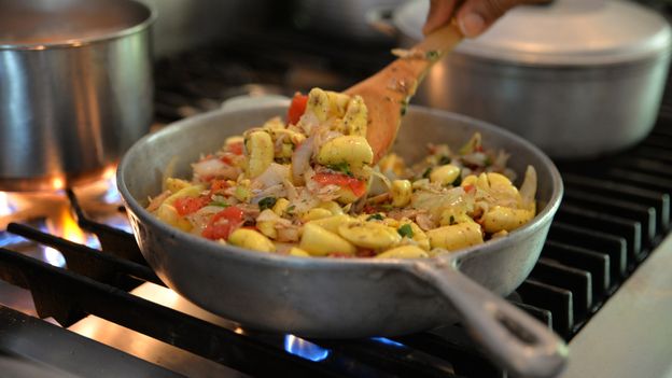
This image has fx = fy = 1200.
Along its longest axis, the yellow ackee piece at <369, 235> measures 0.033 metres.
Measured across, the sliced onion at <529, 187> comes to 0.009 metres.
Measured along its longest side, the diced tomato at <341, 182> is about 0.030 metres.
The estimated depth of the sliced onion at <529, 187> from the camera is 0.744 metres.
